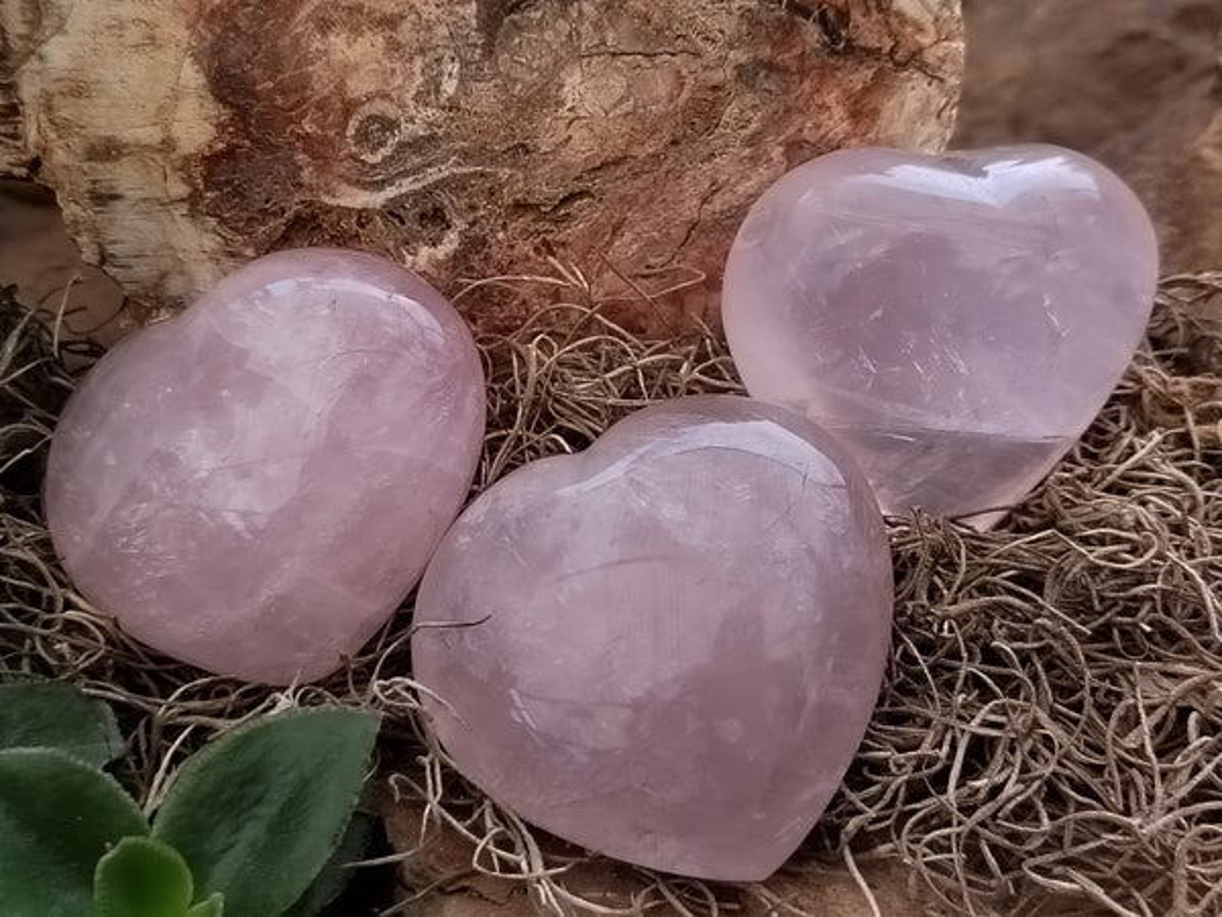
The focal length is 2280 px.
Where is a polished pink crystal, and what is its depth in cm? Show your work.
Position in the image: (664, 636)
Endpoints: (485, 787), (860, 473)
Size in the image = sqrt((860 - 485)^2 + (787 - 473)^2) = 489 px
Physical size ≈ 5.7 cm
Depth = focal length * physical size / size in the image = 2280 * 5.7 / 489 = 26.6 cm
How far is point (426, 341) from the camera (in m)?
0.293
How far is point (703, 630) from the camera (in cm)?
26.3
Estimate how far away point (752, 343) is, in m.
0.304
